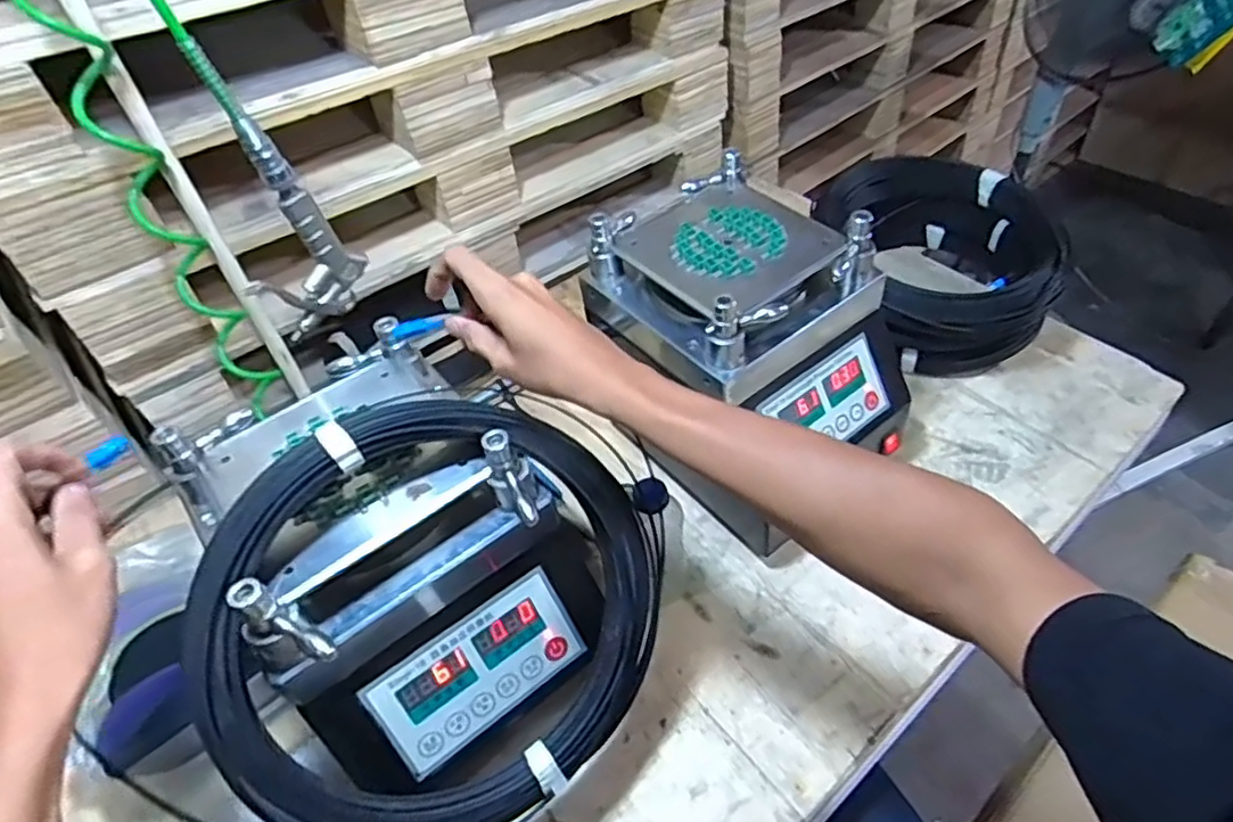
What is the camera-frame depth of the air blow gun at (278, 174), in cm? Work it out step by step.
Opposite edges: (179, 43), (360, 277)
Real span across the line of sight ≈ 23.5 cm
Span in the image = √((360 - 179)² + (277 - 43)²) = 296 px
Focal length ≈ 710 px
Depth = focal length · real span / span in the image = 710 · 23.5 / 296 = 56.4 cm
